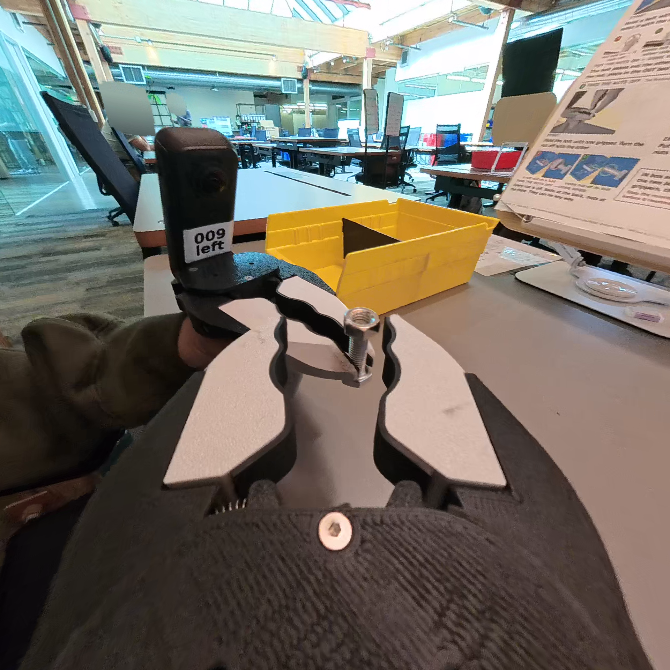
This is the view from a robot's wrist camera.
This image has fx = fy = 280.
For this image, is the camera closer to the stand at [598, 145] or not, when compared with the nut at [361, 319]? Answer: No.
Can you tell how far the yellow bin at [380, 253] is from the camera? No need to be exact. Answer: Close to 32 centimetres.
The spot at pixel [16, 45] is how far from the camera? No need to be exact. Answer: 398 centimetres or so.
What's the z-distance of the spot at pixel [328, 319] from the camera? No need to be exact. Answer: I'd estimate 17 centimetres.
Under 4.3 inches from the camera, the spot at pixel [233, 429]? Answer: Yes.
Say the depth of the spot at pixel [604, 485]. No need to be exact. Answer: Its depth is about 20 centimetres.
